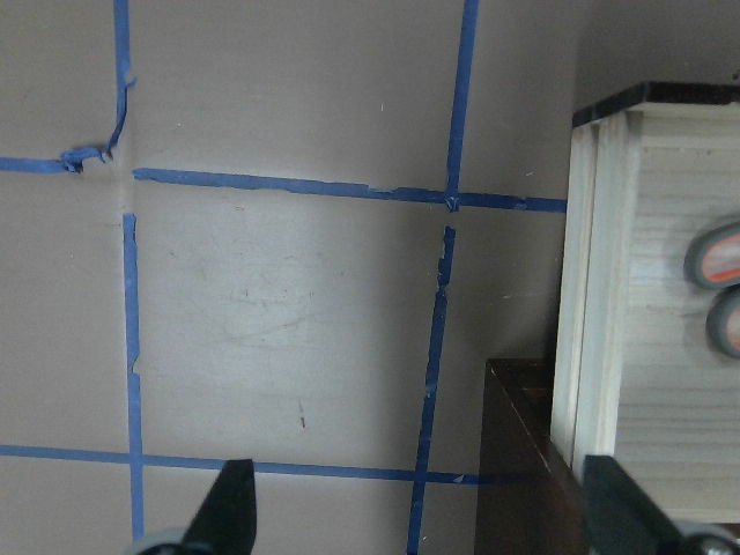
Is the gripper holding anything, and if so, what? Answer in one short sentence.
The gripper isn't holding anything; its jaws are open and apart.

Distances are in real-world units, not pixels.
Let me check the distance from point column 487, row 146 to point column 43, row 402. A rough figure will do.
41 cm.

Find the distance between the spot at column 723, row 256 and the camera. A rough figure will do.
30 cm.

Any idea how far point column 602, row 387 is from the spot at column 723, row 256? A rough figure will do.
11 cm.

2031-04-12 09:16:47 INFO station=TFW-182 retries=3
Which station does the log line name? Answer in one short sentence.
The log line names station TFW-182.

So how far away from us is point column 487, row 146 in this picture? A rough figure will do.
39 cm.

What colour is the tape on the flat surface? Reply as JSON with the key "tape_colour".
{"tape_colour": "blue"}

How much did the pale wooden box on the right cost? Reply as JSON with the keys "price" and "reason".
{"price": null, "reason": "The photo doesn't show what the box cost, so I can't tell."}

